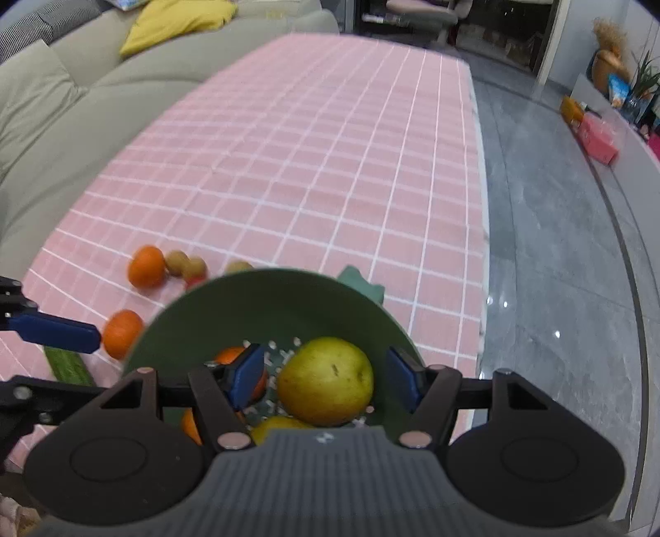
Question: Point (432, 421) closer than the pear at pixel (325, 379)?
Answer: yes

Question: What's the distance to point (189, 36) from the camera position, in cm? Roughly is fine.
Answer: 80

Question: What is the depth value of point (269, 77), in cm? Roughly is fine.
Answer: 54

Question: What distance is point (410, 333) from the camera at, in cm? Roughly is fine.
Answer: 26

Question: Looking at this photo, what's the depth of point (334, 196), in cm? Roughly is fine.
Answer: 34

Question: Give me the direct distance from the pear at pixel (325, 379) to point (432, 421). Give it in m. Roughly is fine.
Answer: 0.12

